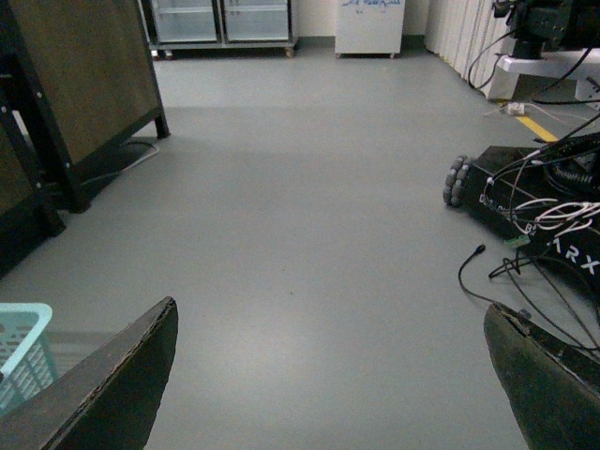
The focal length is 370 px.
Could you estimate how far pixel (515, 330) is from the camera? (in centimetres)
8.6 centimetres
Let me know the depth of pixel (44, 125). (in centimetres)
105.2 centimetres
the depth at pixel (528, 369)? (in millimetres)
82 millimetres
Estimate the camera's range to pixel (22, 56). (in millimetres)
970 millimetres
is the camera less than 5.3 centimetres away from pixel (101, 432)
no
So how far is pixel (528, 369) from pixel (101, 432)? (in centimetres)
8.8 centimetres
